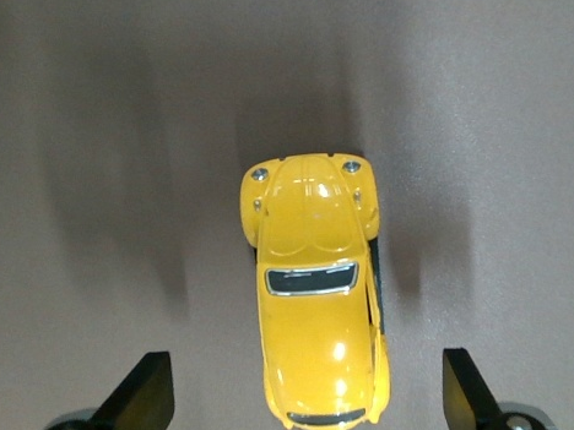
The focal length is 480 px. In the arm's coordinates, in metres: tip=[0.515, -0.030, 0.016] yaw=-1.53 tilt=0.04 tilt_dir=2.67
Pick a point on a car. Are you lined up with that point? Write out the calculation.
Car: pixel (313, 306)
Where the gripper would land: (308, 357)
Error right in the image ≈ 0.003 m
Error up in the image ≈ 0.023 m
Image right, in the arm's axes = (cos(yaw), sin(yaw)) = (cos(-1.53), sin(-1.53)) = (0.041, -0.999)
Image up, in the arm's axes = (-sin(yaw), cos(yaw)) = (0.999, 0.041)
Move = error right × image right + error up × image up = 0.003 × (0.041, -0.999) + 0.023 × (0.999, 0.041) = (0.023, -0.002) m
New position = tip + move = (0.515, -0.030) + (0.023, -0.002) = (0.538, -0.032) m
Length of the move = √(0.023² + (-0.002)²) = 0.023 m
Lined up (within 0.02 m)? 0.023 ≥ 0.02, so no
